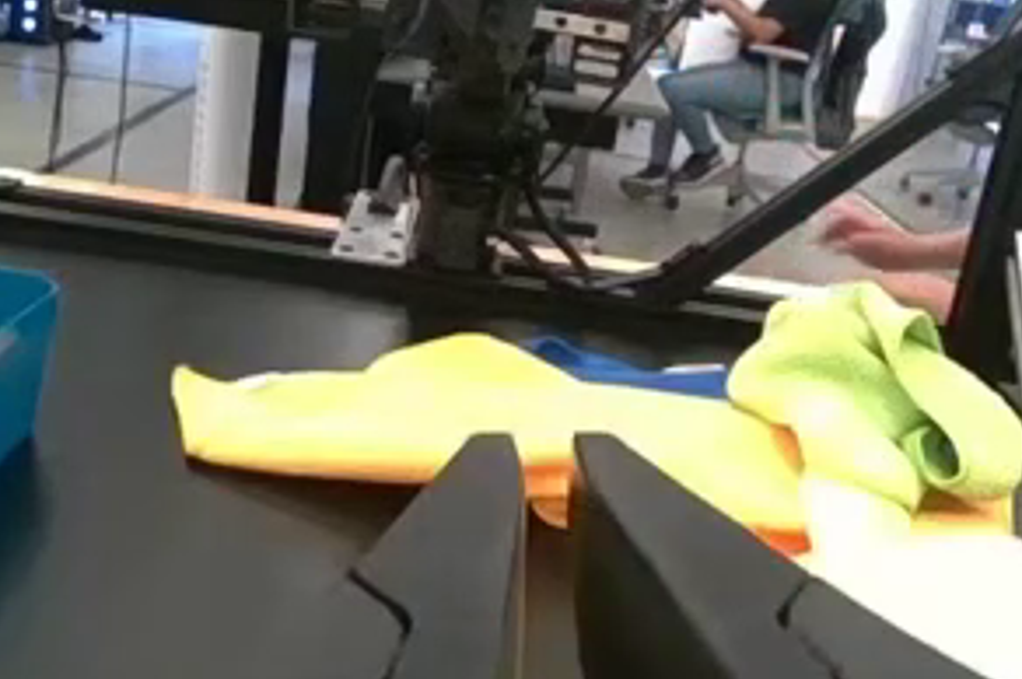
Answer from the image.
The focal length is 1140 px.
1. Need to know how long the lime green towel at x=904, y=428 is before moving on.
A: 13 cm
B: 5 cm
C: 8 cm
A
